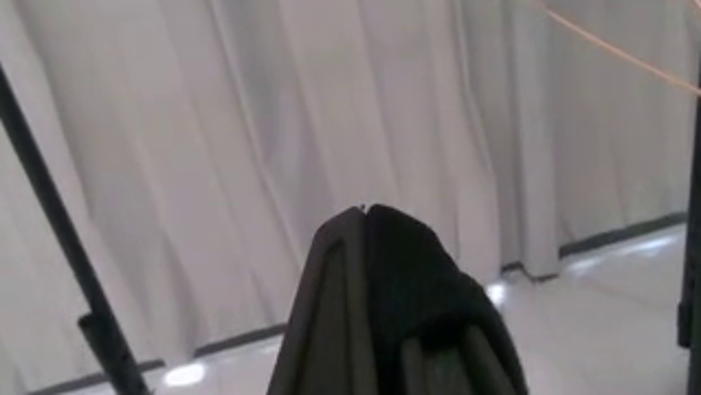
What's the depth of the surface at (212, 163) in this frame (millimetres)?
1606 millimetres or so.
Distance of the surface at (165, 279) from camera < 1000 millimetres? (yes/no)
no
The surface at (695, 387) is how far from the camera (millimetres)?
970 millimetres or so.
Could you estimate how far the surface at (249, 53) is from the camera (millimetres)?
I'd say 1511 millimetres.
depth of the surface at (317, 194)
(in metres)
Maybe 1.689 metres.
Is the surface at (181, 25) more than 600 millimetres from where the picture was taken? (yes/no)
yes
